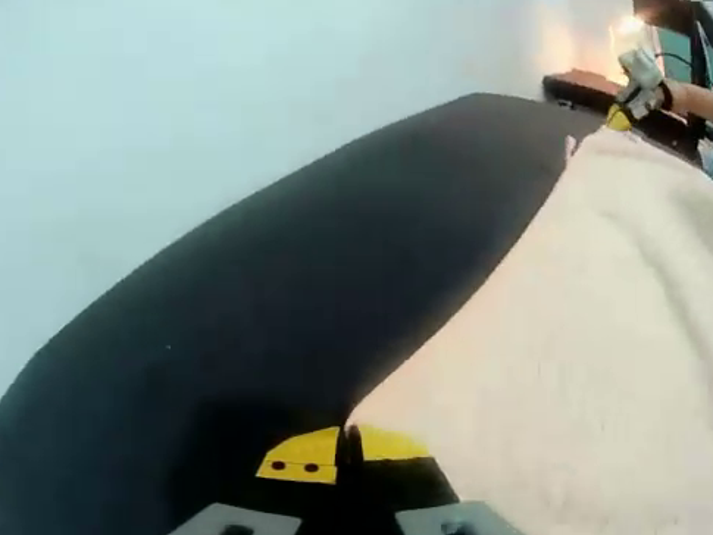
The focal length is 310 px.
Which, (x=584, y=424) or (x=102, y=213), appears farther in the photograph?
(x=102, y=213)

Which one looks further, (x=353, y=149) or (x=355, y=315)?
(x=353, y=149)

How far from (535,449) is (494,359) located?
0.168ft

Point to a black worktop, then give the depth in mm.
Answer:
[306, 319], 200 mm

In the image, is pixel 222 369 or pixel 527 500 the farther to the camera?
pixel 222 369

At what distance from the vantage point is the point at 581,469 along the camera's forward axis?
3.44 inches

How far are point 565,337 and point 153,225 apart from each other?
0.398m

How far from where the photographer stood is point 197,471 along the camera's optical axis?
12.7 centimetres

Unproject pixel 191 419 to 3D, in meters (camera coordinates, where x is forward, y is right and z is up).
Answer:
(0.153, -0.099, -0.091)

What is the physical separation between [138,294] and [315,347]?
0.704ft

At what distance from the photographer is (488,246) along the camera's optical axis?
0.224 m

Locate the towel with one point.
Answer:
[616, 378]

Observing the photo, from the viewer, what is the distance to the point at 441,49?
535 mm

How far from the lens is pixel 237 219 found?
332 millimetres

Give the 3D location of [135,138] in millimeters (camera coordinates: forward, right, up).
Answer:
(251, -232, 143)

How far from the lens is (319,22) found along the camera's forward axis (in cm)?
34.1

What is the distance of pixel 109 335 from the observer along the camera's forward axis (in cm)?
22.3

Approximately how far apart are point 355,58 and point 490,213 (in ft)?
1.122

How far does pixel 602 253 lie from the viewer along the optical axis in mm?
194
